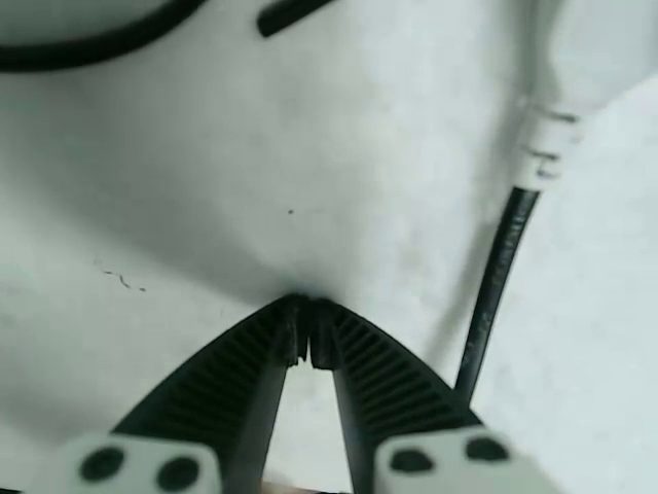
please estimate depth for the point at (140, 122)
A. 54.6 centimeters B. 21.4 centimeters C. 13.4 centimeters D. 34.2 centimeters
C

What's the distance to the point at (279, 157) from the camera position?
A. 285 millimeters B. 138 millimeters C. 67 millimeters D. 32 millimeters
B

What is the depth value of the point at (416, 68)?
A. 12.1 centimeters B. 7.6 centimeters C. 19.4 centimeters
A

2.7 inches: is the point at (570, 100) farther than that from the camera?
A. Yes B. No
A

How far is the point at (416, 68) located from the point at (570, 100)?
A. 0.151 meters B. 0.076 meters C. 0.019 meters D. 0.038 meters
D

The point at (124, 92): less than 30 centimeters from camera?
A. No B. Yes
B

